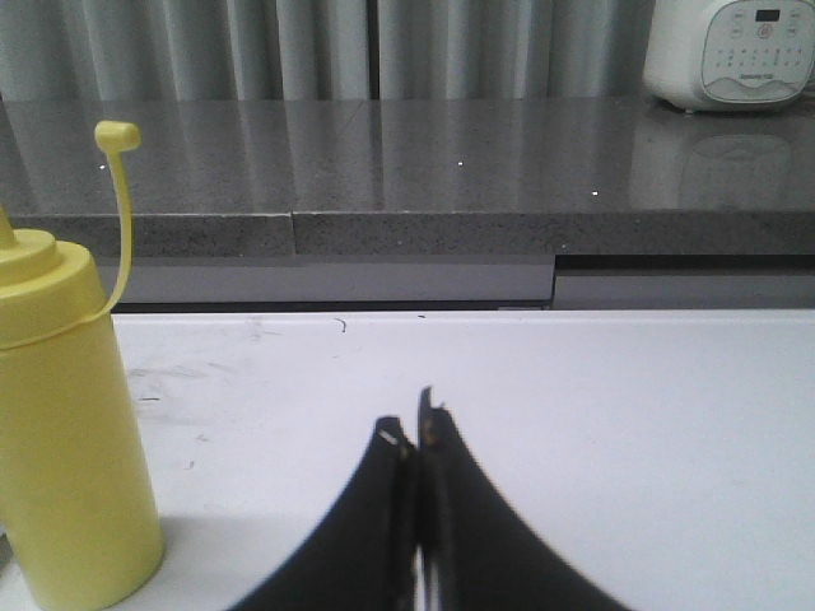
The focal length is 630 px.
What is the current distance between the fingertips and the bottle near x=64, y=433 (centimeters)? Tell me briefly.
Answer: Close to 19.7 centimetres.
